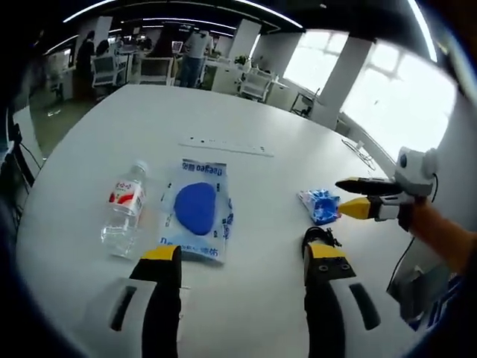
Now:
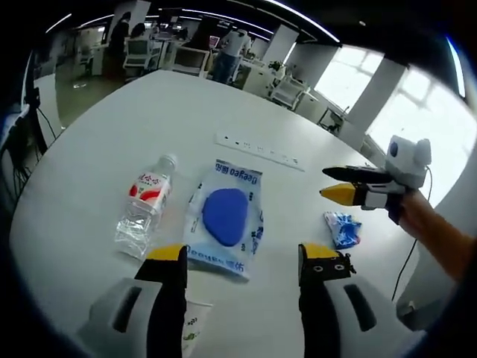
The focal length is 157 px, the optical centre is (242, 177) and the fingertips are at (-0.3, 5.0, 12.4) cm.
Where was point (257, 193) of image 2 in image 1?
[224, 183]
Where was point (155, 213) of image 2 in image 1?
[132, 214]
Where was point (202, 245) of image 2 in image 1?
[177, 237]
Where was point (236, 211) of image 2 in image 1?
[205, 202]
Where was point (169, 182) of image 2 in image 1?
[141, 185]
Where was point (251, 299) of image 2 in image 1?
[230, 281]
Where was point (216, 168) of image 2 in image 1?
[183, 167]
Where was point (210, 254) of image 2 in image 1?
[185, 244]
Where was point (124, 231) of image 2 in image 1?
[108, 234]
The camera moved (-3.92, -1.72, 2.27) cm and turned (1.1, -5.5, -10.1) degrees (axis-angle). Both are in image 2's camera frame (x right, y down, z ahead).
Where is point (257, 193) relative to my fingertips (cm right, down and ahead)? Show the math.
In image 1: (224, 183)
Lens distortion: small
Without the rotation = (224, 183) rotated by (-1.1, 5.5, 10.1) degrees = (238, 184)
Disparity in x = 238 - 257 = -19 px
Pixels from centre = 238 - 242 = -4 px
Depth = (focal length × move right - pixels from centre × move ahead) / disparity = (157 × (-3.92) - (-4) × 2.27) / (-19) = (-615.44 - (-9.08)) / (-19) = -606.36 / (-19) = 31.9 cm
Right of the camera = (x - centre x) × depth / focal length = (257 - 242) × 31.9 / 157 = 3.0 cm
Down from the camera = (y - centre y) × depth / focal length = (193 - 177) × 31.9 / 157 = 3.3 cm
Offset = (right, down, depth) - fingertips = (3.0, 3.3, 31.9) - (-0.3, 5.0, 12.4) = (3.3, -1.7, 19.5) cm
If I closed now, would that point be between the fingertips? no
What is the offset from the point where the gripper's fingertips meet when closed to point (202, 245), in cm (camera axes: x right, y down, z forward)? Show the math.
In image 1: (177, 237)
Lens distortion: too large to triangulate
Depth by eye ≈ 20.3 cm
Right of the camera ≈ -5.7 cm
Down from the camera ≈ 9.7 cm
Offset = (right, down, depth) - fingertips = (-5.7, 9.7, 20.3) - (-0.3, 5.0, 12.4) = (-5.4, 4.7, 7.9) cm
If I closed now, would that point be between the fingertips? no
